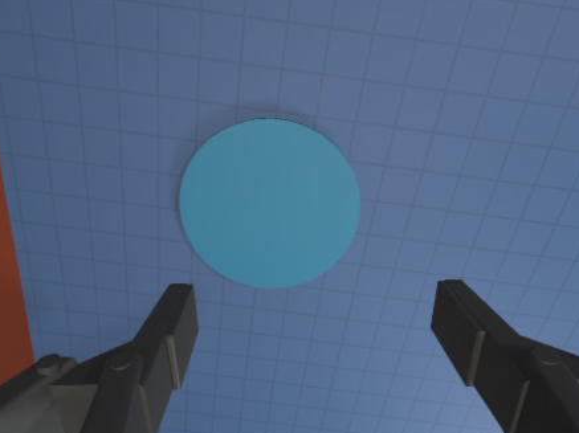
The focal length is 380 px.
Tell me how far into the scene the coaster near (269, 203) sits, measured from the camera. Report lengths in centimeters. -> 21.0 centimeters.
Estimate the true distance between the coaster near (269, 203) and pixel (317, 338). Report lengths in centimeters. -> 10.1 centimeters.
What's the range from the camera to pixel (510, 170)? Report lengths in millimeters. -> 207 millimeters.
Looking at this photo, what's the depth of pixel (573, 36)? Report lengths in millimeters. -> 184 millimeters.
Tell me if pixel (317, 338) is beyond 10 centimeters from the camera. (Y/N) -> Y.
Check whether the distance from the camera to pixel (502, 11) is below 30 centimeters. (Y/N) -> Y.
